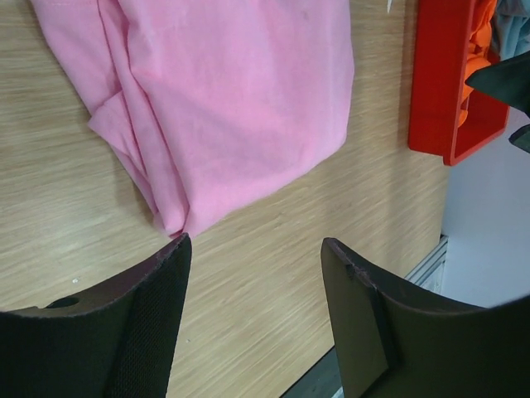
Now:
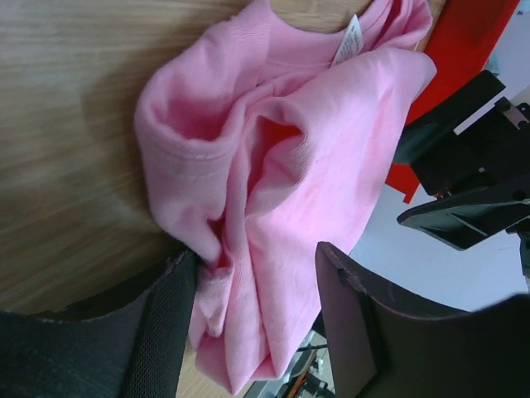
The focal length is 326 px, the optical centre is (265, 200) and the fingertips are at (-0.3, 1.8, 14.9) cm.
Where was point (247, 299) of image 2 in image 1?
[148, 132]
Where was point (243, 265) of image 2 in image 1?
[136, 104]
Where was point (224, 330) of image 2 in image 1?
[143, 165]
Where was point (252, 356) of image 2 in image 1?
[167, 189]
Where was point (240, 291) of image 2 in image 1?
[138, 123]
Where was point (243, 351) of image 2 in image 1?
[158, 182]
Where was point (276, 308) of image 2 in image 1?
[174, 141]
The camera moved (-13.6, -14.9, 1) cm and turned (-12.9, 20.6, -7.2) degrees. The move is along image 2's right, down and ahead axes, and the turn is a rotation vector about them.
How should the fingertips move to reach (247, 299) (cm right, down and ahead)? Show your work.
In image 1: (148, 132)
Lens distortion: small
With the camera's turn undone = (148, 132) rotated by (12.9, -20.6, 7.2) degrees = (-14, -7)
Parallax in y = -7 − 299 = -306 px
Pixels from centre = -7 − 200 = -207 px
Depth = (focal length × move down − pixels from centre × move ahead) / parallax = (326 × (-14.9) − (-207) × 1) / (-306) = (-4857.4 − (-207)) / (-306) = -4650.4 / (-306) = 15.2 cm
Right of the camera = (x − centre x) × depth / focal length = (247 − 265) × 15.2 / 326 = -0.8 cm
Down from the camera = (y − centre y) × depth / focal length = (299 − 200) × 15.2 / 326 = 4.6 cm
Offset = (right, down, depth) − fingertips = (-0.8, 4.6, 15.2) − (-0.3, 1.8, 14.9) = (-0.5, 2.8, 0.3) cm
Between the fingers? no
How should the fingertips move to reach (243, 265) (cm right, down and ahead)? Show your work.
In image 1: (136, 104)
Lens distortion: small
With the camera's turn undone = (136, 104) rotated by (12.9, -20.6, 7.2) degrees = (-35, -56)
Parallax in y = -56 − 265 = -321 px
Pixels from centre = -56 − 200 = -256 px
Depth = (focal length × move down − pixels from centre × move ahead) / parallax = (326 × (-14.9) − (-256) × 1) / (-321) = (-4857.4 − (-256)) / (-321) = -4601.4 / (-321) = 14.3 cm
Right of the camera = (x − centre x) × depth / focal length = (243 − 265) × 14.3 / 326 = -1.0 cm
Down from the camera = (y − centre y) × depth / focal length = (265 − 200) × 14.3 / 326 = 2.9 cm
Offset = (right, down, depth) − fingertips = (-1.0, 2.9, 14.3) − (-0.3, 1.8, 14.9) = (-0.7, 1.1, -0.6) cm
Between the fingers? yes
